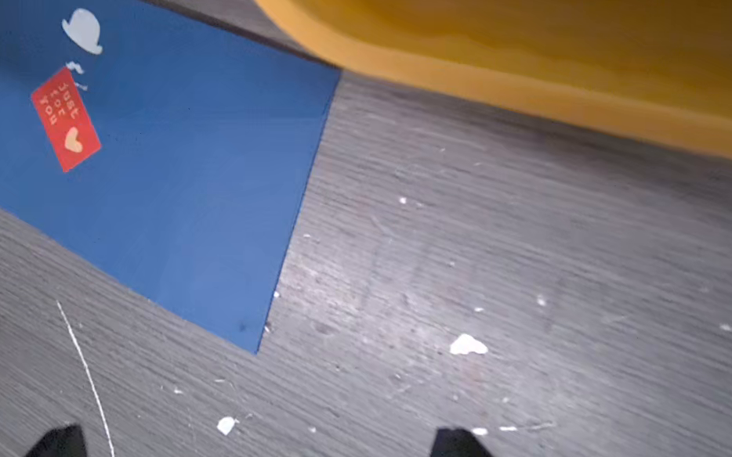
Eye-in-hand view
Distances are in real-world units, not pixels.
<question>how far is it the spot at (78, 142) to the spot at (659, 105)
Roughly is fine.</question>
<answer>About 0.21 m, straight-line.</answer>
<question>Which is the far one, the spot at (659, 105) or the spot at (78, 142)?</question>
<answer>The spot at (78, 142) is the farther one.</answer>
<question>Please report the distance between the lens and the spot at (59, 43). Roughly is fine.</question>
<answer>0.20 m.</answer>
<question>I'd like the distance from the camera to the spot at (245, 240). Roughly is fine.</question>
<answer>Depth: 0.20 m.</answer>
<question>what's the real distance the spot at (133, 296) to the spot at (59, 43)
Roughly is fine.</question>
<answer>~0.11 m</answer>
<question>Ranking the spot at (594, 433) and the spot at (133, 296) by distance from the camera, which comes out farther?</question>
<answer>It's the spot at (133, 296).</answer>
